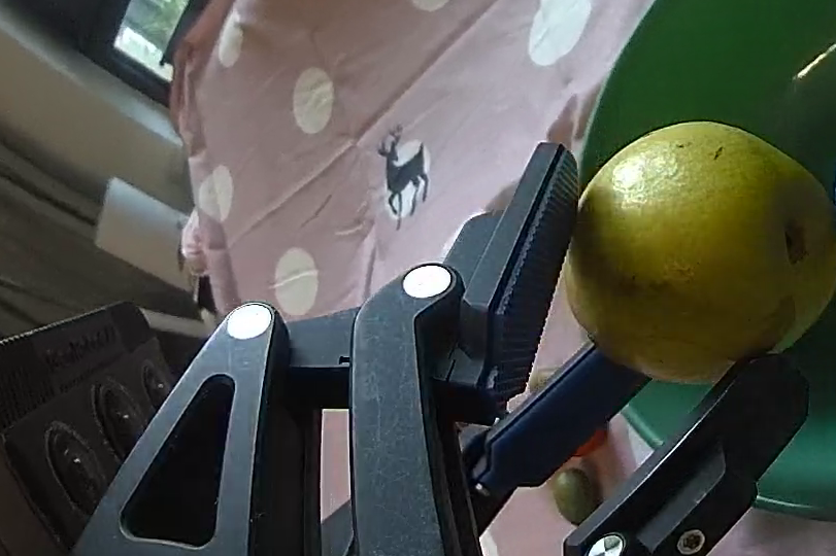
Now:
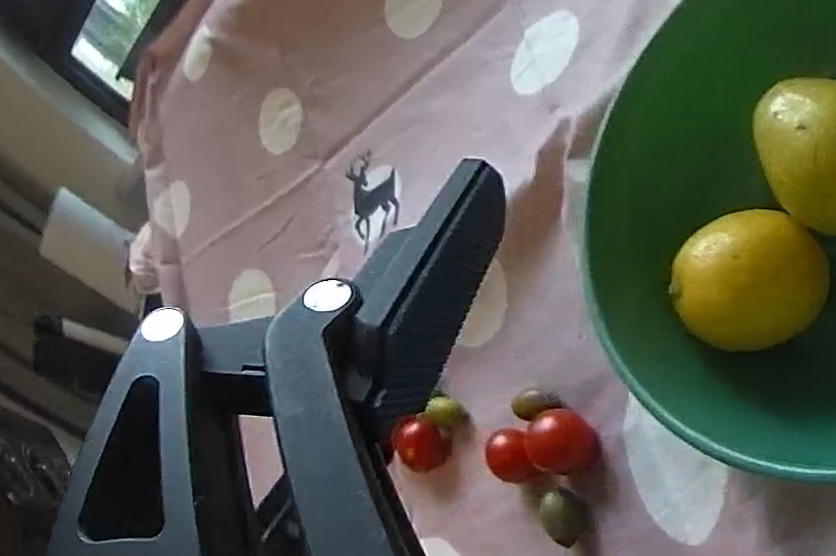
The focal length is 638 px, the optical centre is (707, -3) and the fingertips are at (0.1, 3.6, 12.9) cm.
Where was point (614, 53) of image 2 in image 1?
[624, 22]
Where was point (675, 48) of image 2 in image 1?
[670, 25]
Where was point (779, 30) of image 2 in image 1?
[779, 4]
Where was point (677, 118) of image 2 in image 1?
[672, 102]
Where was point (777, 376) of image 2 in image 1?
[769, 373]
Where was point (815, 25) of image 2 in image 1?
out of view
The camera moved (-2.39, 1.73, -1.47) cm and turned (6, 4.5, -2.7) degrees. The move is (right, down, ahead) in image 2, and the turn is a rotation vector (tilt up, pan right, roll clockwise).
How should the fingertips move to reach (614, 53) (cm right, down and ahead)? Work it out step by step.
Same point in image 1: (624, 22)
Lens distortion: small
Corrected for the turn = (624, 22) rotated by (-6, -4.5, 2.7) degrees = (569, 85)
Shift in x = 569 - 614 = -45 px
Pixels from centre = 569 - 707 = -138 px
Depth = (focal length × move right - pixels from centre × move ahead) / shift = (638 × (-2.39) - (-138) × (-1.47)) / (-45) = (-1524.82 - 202.86) / (-45) = -1727.68 / (-45) = 38.4 cm
Right of the camera = (x - centre x) × depth / focal length = (614 - 707) × 38.4 / 638 = -5.6 cm
Down from the camera = (y - centre y) × depth / focal length = (53 - (-3)) × 38.4 / 638 = 3.4 cm
Offset = (right, down, depth) - fingertips = (-5.6, 3.4, 38.4) - (0.1, 3.6, 12.9) = (-5.7, -0.2, 25.5) cm
Is that point where the fingertips would close? no
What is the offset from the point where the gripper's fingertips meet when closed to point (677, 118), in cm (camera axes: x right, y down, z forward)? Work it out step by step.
Same point in image 1: (672, 102)
Lens distortion: small
Corrected for the turn = (672, 102) rotated by (-6, -4.5, 2.7) degrees = (613, 170)
Shift in x = 613 - 677 = -64 px
Pixels from centre = 613 - 707 = -94 px
Depth = (focal length × move right - pixels from centre × move ahead) / shift = (638 × (-2.39) - (-94) × (-1.47)) / (-64) = (-1524.82 - 138.18) / (-64) = -1663 / (-64) = 26.0 cm
Right of the camera = (x - centre x) × depth / focal length = (677 - 707) × 26.0 / 638 = -1.2 cm
Down from the camera = (y - centre y) × depth / focal length = (118 - (-3)) × 26.0 / 638 = 4.9 cm
Offset = (right, down, depth) - fingertips = (-1.2, 4.9, 26.0) - (0.1, 3.6, 12.9) = (-1.3, 1.3, 13.1) cm
Is that point where the fingertips would close? no
